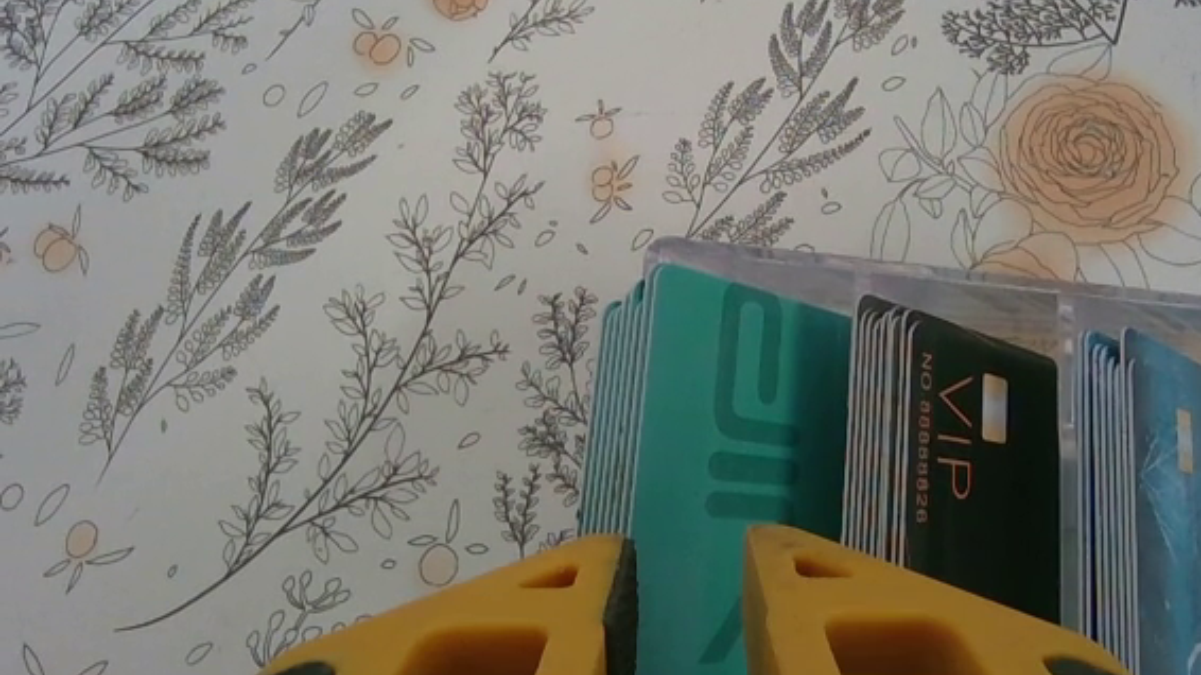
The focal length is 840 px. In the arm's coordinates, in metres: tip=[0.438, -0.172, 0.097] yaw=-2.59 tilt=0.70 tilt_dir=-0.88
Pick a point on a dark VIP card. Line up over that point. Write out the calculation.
Dark VIP card: pixel (983, 535)
Spot straight below the gripper: (709, 552)
Error right in the picture ≈ 0.043 m
Error up in the picture ≈ 0.001 m
Picture right, in the arm's axes = (cos(yaw), sin(yaw)) = (cos(-2.59), sin(-2.59)) = (-0.852, -0.524)
Picture up, in the arm's axes = (-sin(yaw), cos(yaw)) = (0.524, -0.852)
Move = error right × picture right + error up × picture up = 0.043 × (-0.852, -0.524) + 0.001 × (0.524, -0.852) = (-0.036, -0.023) m
New position = tip + move = (0.438, -0.172) + (-0.036, -0.023) = (0.402, -0.195) m
Length of the move = √((-0.036)² + (-0.023)²) = 0.043 m
Lined up before the move (within 0.02 m)? 0.043 ≥ 0.02, so no
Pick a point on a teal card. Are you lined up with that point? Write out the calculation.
Teal card: pixel (747, 366)
Spot straight below the gripper: (709, 552)
Error right in the picture ≈ 0.006 m
Error up in the picture ≈ 0.028 m
Picture right, in the arm's axes = (cos(yaw), sin(yaw)) = (cos(-2.59), sin(-2.59)) = (-0.852, -0.524)
Picture up, in the arm's axes = (-sin(yaw), cos(yaw)) = (0.524, -0.852)
Move = error right × picture right + error up × picture up = 0.006 × (-0.852, -0.524) + 0.028 × (0.524, -0.852) = (0.010, -0.027) m
New position = tip + move = (0.438, -0.172) + (0.010, -0.027) = (0.448, -0.199) m
Length of the move = √(0.010² + (-0.027)²) = 0.029 m
Lined up (within 0.02 m)? 0.029 ≥ 0.02, so no
